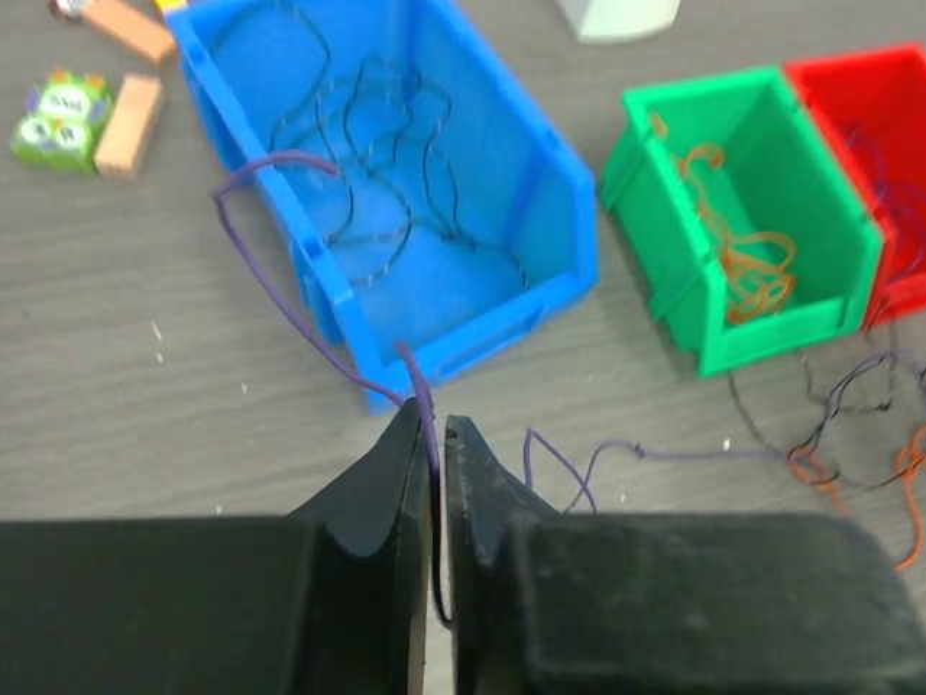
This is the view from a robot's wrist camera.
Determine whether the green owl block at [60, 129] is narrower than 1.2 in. no
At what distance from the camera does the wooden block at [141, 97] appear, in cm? roughly 43 cm
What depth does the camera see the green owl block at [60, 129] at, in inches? roughly 16 in
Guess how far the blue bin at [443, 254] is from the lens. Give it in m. roughly 0.42 m
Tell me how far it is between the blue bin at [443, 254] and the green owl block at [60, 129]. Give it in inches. roughly 11 in
